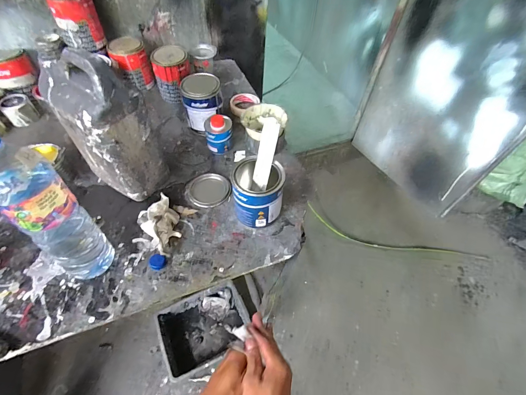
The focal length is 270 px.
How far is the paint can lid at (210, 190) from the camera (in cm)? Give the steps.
Edges: (185, 190), (231, 190)
Physical span ≈ 11.6 cm
Apparent span = 231 - 185 = 46 px
Depth = focal length × physical span / apparent span = 270 × 11.6 / 46 = 68.1 cm
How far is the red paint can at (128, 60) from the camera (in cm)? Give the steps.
Edges: (122, 36), (141, 90)
Physical span ≈ 18.5 cm
Apparent span = √((141 - 122)² + (90 - 36)²) = 57 px
Depth = focal length × physical span / apparent span = 270 × 18.5 / 57 = 87.6 cm
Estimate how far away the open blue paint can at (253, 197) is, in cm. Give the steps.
Edges: (254, 155), (254, 228)
Physical span ≈ 16.0 cm
Apparent span = 228 - 155 = 73 px
Depth = focal length × physical span / apparent span = 270 × 16.0 / 73 = 59.2 cm
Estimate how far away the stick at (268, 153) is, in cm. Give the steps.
Edges: (270, 117), (263, 191)
Physical span ≈ 15.8 cm
Apparent span = √((270 - 263)² + (191 - 117)²) = 74 px
Depth = focal length × physical span / apparent span = 270 × 15.8 / 74 = 57.6 cm
